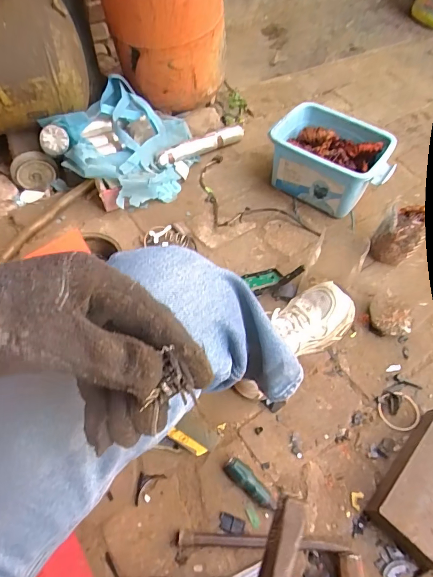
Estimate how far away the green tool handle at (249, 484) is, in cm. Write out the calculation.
Edges: (226, 461), (274, 507)
Physical size ≈ 11.0 cm
Apparent size = √((274 - 226)² + (507 - 461)²) = 66 px
Focal length ≈ 390 px
Depth = focal length × physical size / apparent size = 390 × 11.0 / 66 = 65.0 cm
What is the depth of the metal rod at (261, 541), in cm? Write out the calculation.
Edges: (175, 539), (346, 546)
Physical size ≈ 25.8 cm
Apparent size = √((346 - 175)² + (546 - 539)²) = 171 px
Depth = focal length × physical size / apparent size = 390 × 25.8 / 171 = 58.8 cm
